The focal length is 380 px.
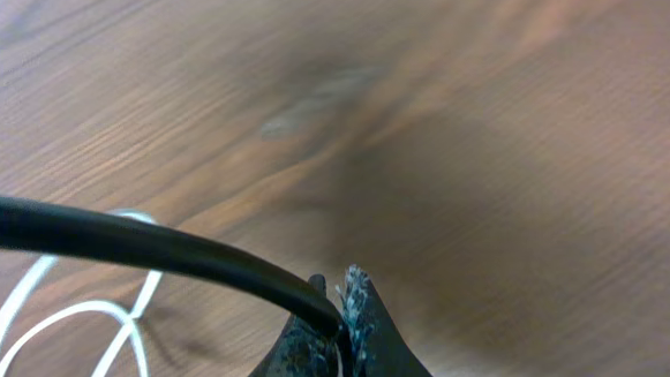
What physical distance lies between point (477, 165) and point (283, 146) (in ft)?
0.37

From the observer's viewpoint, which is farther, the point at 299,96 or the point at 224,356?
the point at 299,96

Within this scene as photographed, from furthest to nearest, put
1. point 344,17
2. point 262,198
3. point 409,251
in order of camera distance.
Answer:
point 344,17, point 262,198, point 409,251

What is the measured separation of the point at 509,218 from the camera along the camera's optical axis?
7.60 inches

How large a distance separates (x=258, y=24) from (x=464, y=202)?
0.18 metres

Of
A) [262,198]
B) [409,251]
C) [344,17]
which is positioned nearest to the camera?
[409,251]

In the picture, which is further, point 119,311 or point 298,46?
point 298,46

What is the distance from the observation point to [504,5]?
0.23 meters

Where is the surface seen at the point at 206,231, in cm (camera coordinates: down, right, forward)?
(2.5, -7.6, 22.1)

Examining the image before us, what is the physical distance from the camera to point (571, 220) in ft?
0.61

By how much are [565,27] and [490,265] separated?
148mm

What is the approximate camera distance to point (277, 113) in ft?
0.77

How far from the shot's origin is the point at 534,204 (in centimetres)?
19.3

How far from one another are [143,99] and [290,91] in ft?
0.35

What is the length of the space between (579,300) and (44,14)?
424 millimetres

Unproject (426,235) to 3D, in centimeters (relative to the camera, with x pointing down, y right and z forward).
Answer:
(2.5, 4.8, 19.8)

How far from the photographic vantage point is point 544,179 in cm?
19.5

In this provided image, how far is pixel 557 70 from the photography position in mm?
210

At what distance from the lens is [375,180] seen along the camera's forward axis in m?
0.21

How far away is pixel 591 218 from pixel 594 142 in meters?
0.04

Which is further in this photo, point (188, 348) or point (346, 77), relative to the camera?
point (346, 77)

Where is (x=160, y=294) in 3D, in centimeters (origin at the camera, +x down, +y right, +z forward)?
(6.1, -10.1, 21.5)

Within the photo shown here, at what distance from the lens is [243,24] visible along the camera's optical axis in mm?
260
